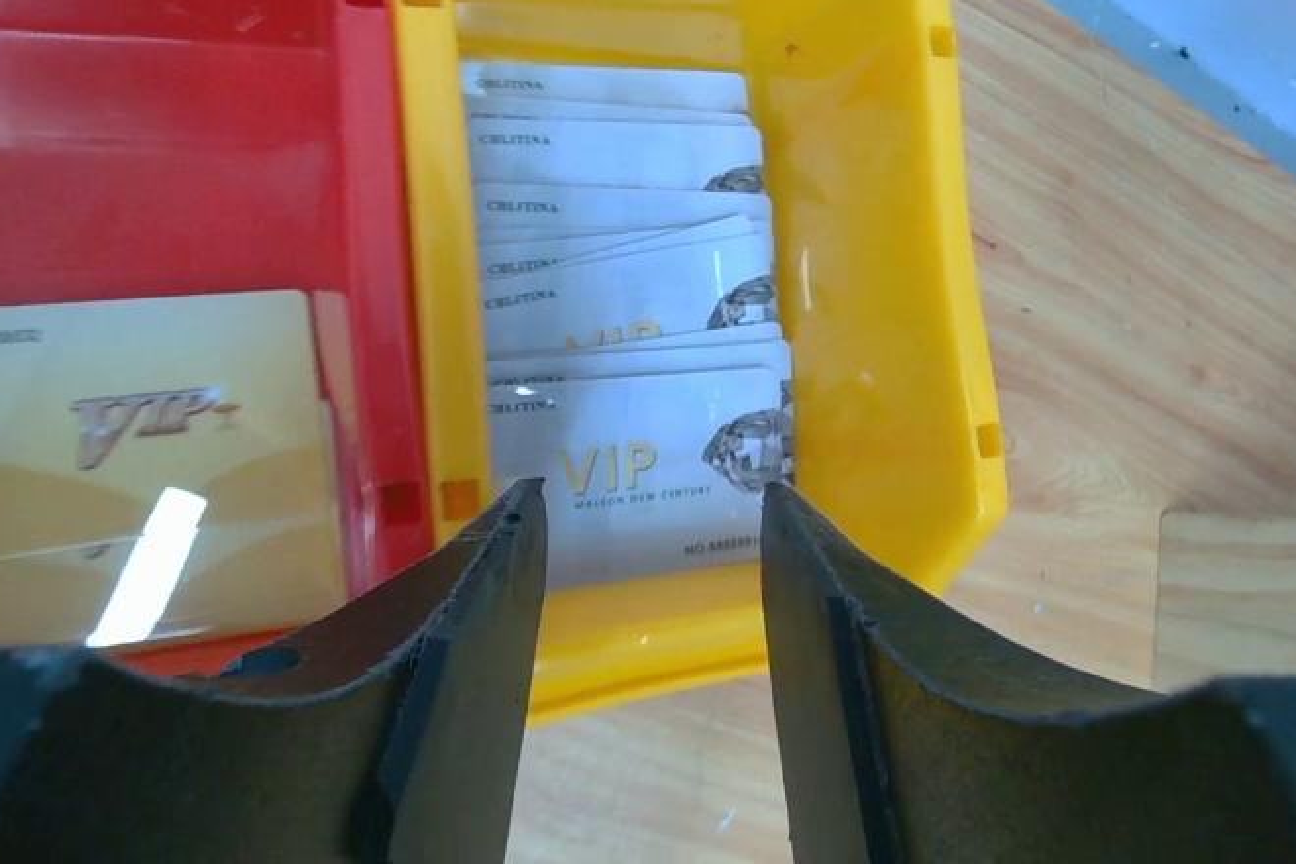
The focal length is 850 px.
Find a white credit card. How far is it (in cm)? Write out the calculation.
Position in the image: (652, 450)
Edges: (631, 377), (645, 575)
Size in the image = sqrt((645 - 631)^2 + (575 - 377)^2) = 198 px
Physical size: about 5.2 cm
Distance from the camera = focal length * physical size / size in the image = 850 * 5.2 / 198 = 22.3 cm
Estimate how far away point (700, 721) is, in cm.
23.8
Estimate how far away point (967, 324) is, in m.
0.19
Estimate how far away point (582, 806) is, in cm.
22.6
